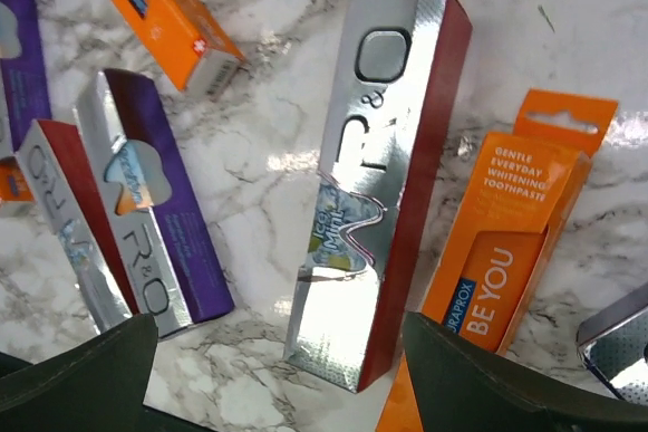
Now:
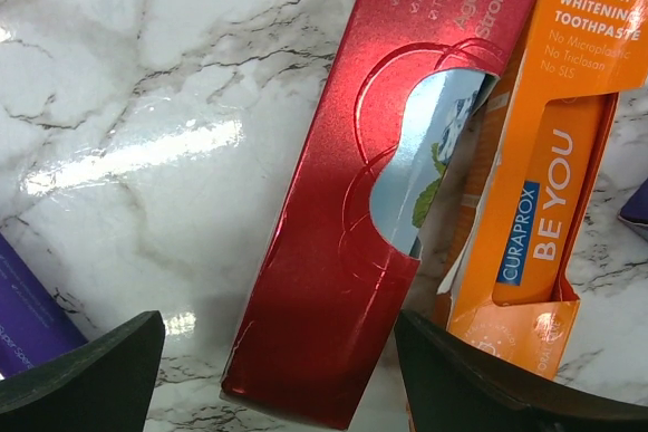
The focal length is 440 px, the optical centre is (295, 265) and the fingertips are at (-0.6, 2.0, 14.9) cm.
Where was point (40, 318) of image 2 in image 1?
[211, 281]
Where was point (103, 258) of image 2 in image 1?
[250, 257]
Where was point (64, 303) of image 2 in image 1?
[226, 275]
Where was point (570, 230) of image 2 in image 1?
[509, 319]
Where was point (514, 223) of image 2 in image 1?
[453, 304]
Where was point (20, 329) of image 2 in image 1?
[200, 284]
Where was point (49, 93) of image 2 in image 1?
[245, 161]
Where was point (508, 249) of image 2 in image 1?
[447, 320]
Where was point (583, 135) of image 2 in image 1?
[525, 255]
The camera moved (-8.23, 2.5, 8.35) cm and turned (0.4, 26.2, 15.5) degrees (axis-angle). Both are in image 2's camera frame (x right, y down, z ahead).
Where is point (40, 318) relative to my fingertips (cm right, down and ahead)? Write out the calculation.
Same point in image 1: (211, 281)
Lens distortion: too large to triangulate
Depth by eye ≈ 16.3 cm
Right of the camera ≈ -9.6 cm
Down from the camera ≈ 2.0 cm
Offset = (right, down, depth) - fingertips = (-9.6, 2.0, 16.3) - (-0.6, 2.0, 14.9) = (-9.0, 0.0, 1.4) cm
Between the fingers? no
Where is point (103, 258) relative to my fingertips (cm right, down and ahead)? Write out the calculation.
Same point in image 1: (250, 257)
Lens distortion: small
Corrected for the turn = (250, 257) rotated by (-0.4, -26.2, -15.5) degrees = (22, 304)
Parallax in x = 22 - 103 = -81 px
Pixels from centre = 22 - 295 = -273 px
Depth = (focal length × move right - pixels from centre × move ahead) / parallax = (440 × (-8.23) - (-273) × 8.35) / (-81) = (-3621.2 - (-2279.55)) / (-81) = -1341.65 / (-81) = 16.6 cm
Right of the camera = (x - centre x) × depth / focal length = (103 - 295) × 16.6 / 440 = -7.2 cm
Down from the camera = (y - centre y) × depth / focal length = (258 - 265) × 16.6 / 440 = -0.3 cm
Offset = (right, down, depth) - fingertips = (-7.2, -0.3, 16.6) - (-0.6, 2.0, 14.9) = (-6.6, -2.3, 1.7) cm
Between the fingers? no
